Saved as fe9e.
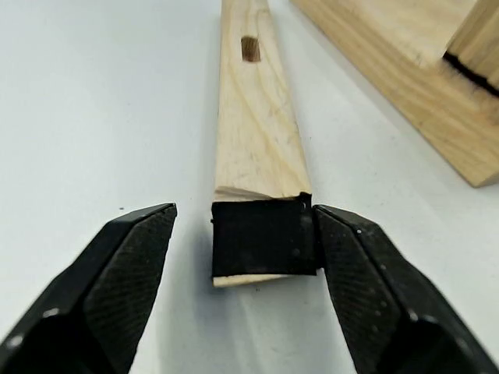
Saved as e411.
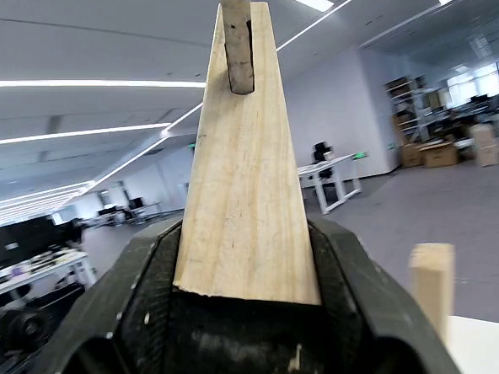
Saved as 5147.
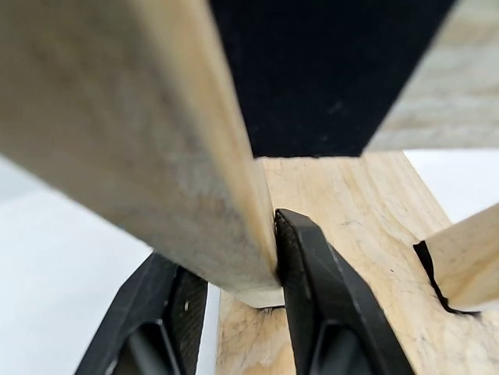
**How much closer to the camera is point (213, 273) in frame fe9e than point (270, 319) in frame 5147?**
4.1cm.

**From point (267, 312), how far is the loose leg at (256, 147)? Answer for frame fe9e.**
7.0cm.

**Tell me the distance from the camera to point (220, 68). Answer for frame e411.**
12.6cm.

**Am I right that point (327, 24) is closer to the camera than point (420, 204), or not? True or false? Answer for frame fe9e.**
False.

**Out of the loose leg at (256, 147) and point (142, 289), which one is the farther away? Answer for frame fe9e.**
The loose leg at (256, 147).

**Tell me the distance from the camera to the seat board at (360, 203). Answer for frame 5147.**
17.9cm.

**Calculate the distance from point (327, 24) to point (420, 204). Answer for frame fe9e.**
15.8cm.

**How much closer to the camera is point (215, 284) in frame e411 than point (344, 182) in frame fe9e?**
5.4cm.

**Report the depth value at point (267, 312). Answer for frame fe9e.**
9.6cm.

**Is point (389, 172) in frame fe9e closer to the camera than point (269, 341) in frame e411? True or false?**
False.

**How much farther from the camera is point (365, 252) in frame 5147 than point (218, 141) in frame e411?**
5.1cm.

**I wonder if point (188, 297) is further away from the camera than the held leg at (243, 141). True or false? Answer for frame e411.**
False.

